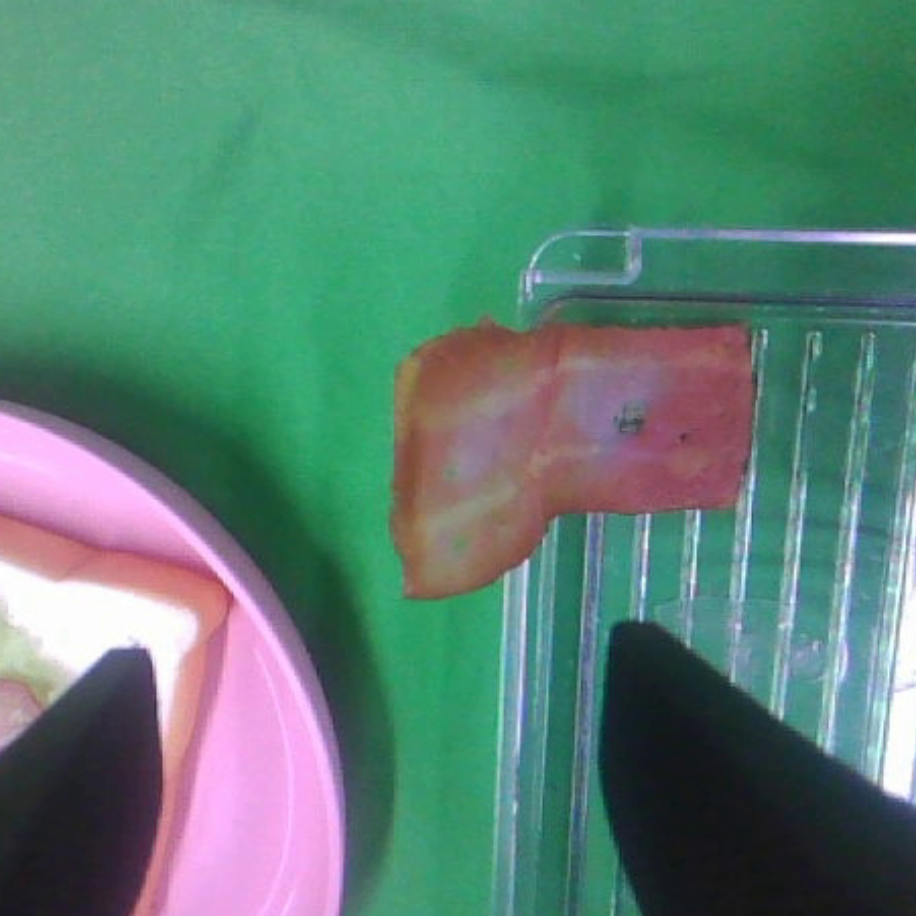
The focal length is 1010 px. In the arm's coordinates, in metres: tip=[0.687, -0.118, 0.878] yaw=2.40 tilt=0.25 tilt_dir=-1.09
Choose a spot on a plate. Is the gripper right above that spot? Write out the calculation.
Plate: pixel (254, 878)
Going straight down, the gripper lands at: (418, 572)
Error right in the picture ~ -0.055 m
Error up in the picture ~ -0.125 m
Picture right, in the arm's axes = (cos(yaw), sin(yaw)) = (cos(2.40), sin(2.40)) = (-0.737, 0.675)
Picture up, in the arm's axes = (-sin(yaw), cos(yaw)) = (-0.675, -0.737)
Move = error right * picture right + error up * picture up = -0.055 * (-0.737, 0.675) + (-0.125) * (-0.675, -0.737) = (0.125, 0.055) m
New position = tip + move = (0.687, -0.118) + (0.125, 0.055) = (0.812, -0.063) m
Distance to move = sqrt(0.125**2 + 0.055**2) = 0.137 m
Lined up (within 0.02 m)? 0.137 >= 0.02, so no
